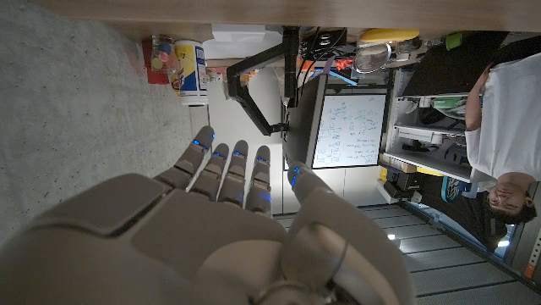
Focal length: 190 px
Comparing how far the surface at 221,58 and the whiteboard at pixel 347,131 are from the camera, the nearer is the surface at 221,58.
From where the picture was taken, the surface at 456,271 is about one hundred sixty-nine centimetres away.
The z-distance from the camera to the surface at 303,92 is seventy-one centimetres.
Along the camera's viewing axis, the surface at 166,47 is sixty-four centimetres out.
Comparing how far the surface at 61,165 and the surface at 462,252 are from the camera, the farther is the surface at 462,252.
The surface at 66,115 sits forty-one centimetres from the camera.
